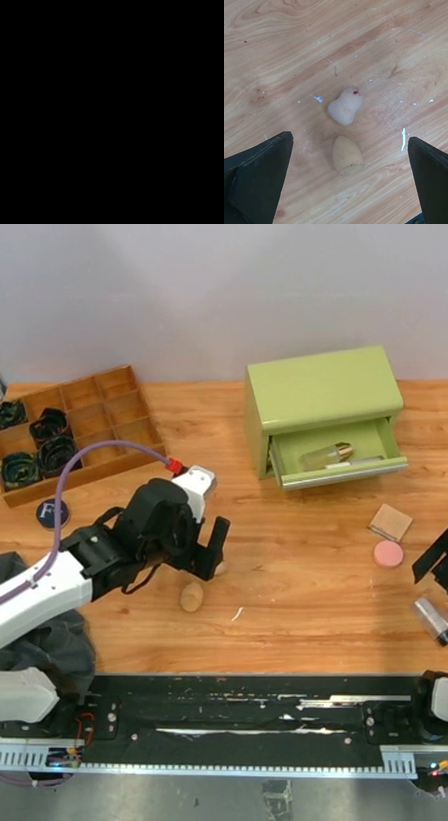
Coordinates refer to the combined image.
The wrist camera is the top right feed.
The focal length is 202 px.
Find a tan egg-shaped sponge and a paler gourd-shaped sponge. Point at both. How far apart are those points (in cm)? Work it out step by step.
Tan egg-shaped sponge: pixel (347, 155), depth ≈ 25.5 cm
Paler gourd-shaped sponge: pixel (345, 106), depth ≈ 25.6 cm
Difference in the image plane ≈ 6.2 cm
Depth difference = 25.6 - 25.5 = 0.1 cm
Distance = √(difference in the image plane² + depth difference²) = √(6.2² + 0.1²) = 6.2 cm
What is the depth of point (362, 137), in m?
0.293
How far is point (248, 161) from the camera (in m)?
0.089
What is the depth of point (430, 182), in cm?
10.5
